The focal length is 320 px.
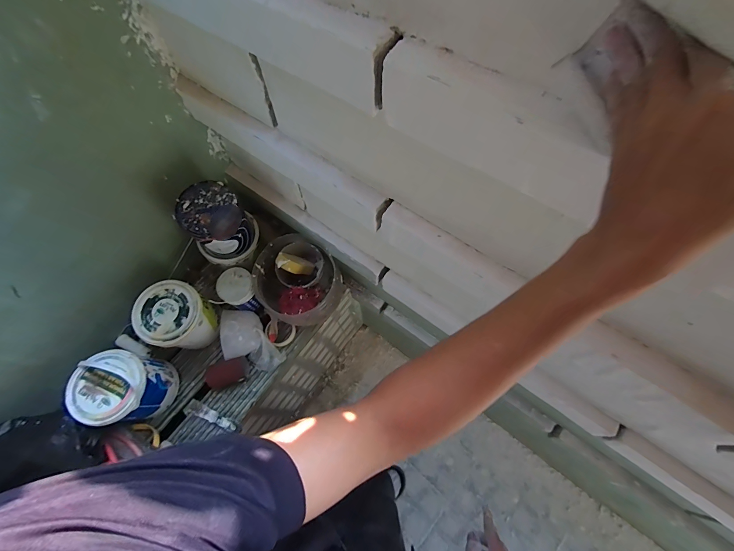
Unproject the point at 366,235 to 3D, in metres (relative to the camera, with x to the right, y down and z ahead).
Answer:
(-0.001, -0.100, 0.817)

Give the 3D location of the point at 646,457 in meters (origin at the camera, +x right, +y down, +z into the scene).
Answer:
(0.569, 0.372, 0.659)

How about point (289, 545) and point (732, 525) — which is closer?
point (289, 545)

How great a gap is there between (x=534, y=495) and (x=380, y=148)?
140.7 cm

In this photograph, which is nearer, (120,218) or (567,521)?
(120,218)

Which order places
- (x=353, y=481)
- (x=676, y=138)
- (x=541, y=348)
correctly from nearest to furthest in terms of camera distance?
(x=676, y=138)
(x=541, y=348)
(x=353, y=481)

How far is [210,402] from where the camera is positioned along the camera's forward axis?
3.131ft

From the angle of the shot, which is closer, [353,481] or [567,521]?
[353,481]

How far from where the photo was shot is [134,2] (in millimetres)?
578

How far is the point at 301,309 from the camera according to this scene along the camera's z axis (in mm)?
924

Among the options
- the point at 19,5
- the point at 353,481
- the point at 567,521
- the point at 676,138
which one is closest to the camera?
the point at 676,138

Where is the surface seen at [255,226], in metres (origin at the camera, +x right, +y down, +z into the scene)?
(-0.326, -0.143, 0.945)

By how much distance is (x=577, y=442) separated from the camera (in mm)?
877

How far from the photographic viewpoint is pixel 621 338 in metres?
0.464

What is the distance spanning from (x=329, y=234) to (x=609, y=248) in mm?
729

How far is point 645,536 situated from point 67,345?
200.1cm

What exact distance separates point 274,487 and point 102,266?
2.911ft

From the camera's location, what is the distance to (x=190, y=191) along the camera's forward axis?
0.782 meters

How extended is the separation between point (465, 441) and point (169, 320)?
3.901 feet

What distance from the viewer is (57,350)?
0.869 m

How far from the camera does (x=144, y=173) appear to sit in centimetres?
77.9

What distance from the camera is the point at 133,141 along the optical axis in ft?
2.345

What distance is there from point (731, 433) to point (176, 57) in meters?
1.122
